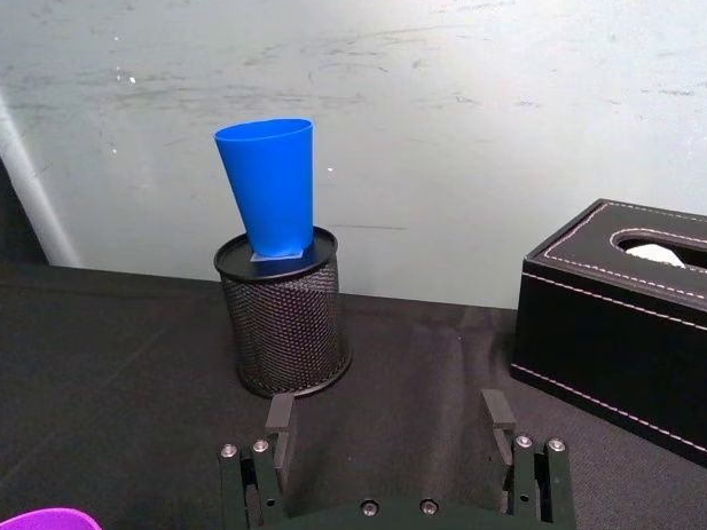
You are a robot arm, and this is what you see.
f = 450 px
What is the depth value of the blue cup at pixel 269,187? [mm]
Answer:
278 millimeters or so.
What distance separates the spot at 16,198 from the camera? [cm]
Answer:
Depth: 83.5 centimeters.
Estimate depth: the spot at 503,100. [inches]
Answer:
It's about 21.8 inches away.
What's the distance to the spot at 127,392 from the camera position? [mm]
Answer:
I'd estimate 338 millimeters.
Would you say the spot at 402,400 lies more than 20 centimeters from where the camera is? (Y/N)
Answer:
Y
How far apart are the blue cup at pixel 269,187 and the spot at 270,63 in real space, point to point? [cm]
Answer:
About 42.3 centimeters, straight-line.
